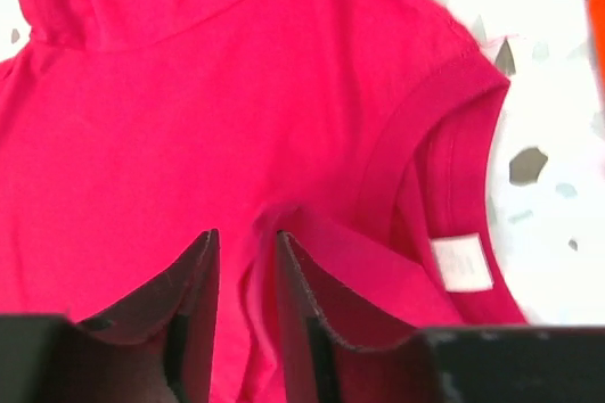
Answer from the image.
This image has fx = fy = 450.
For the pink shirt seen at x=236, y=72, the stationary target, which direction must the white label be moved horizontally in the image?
left
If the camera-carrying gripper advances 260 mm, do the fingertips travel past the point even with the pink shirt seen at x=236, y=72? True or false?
true
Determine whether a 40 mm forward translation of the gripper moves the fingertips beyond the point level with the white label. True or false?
true
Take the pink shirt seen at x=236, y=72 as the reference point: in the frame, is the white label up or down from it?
down
